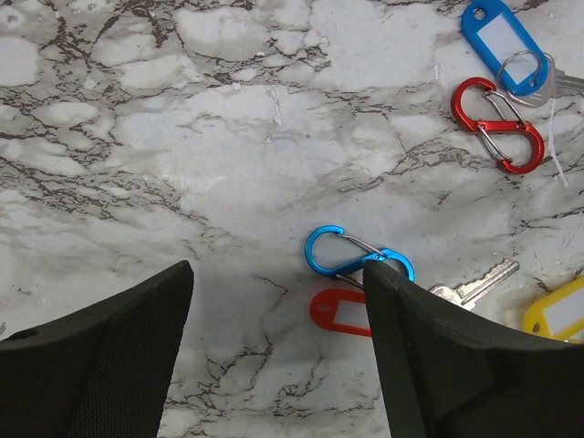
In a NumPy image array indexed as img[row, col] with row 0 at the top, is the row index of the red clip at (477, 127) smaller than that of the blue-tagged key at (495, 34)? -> no
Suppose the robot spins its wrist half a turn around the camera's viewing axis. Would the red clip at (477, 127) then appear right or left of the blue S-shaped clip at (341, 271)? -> left
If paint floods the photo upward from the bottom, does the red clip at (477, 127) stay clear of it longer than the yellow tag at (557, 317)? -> yes
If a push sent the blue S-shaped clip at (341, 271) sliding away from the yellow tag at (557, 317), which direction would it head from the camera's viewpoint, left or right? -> left
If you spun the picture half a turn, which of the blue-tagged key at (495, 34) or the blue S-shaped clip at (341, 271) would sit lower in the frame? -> the blue-tagged key
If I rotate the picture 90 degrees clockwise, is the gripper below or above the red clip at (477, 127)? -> above
